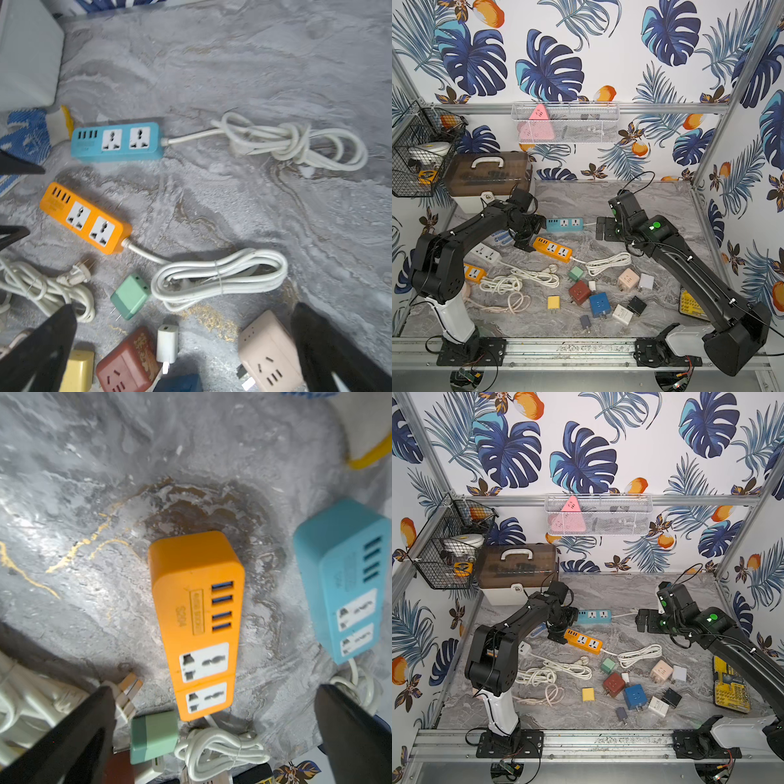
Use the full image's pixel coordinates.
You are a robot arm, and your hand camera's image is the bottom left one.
[INFO] fingertips → the orange power strip at pixel 197,621: 4.2 cm
[INFO] the blue strip at pixel 347,580 left/right from fingers: right by 8.8 cm
[INFO] forward gap from the fingertips along the approach axis to the blue strip at pixel 347,580: 7.0 cm
